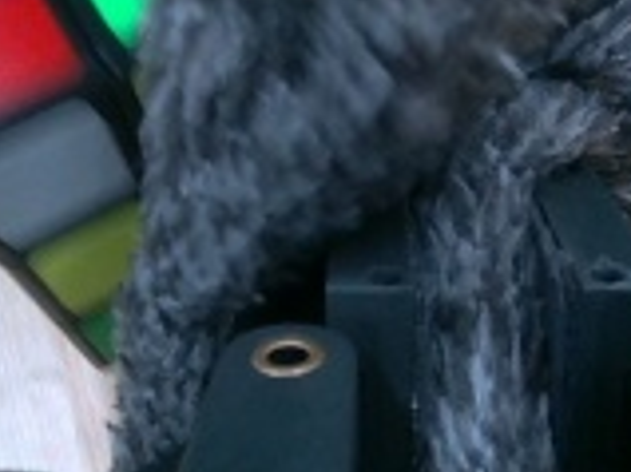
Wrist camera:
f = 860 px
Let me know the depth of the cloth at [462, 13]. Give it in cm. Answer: 7.3 cm
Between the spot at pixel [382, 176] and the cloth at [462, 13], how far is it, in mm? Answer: 17 mm
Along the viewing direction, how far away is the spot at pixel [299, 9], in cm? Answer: 7.2 cm
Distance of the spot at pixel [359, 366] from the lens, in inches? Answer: 2.8 in
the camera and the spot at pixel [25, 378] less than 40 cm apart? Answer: yep
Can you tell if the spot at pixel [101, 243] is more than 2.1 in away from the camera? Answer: yep
